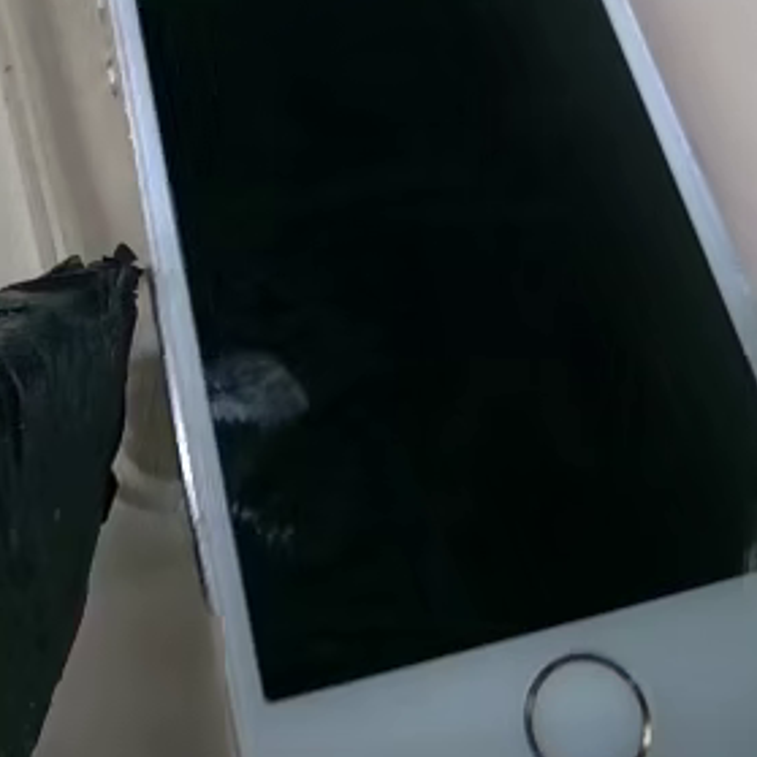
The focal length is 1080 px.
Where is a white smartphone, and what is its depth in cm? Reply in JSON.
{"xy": [457, 267], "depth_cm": 10.7}
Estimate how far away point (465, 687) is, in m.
0.09
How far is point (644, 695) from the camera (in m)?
0.09
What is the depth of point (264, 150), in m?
0.11
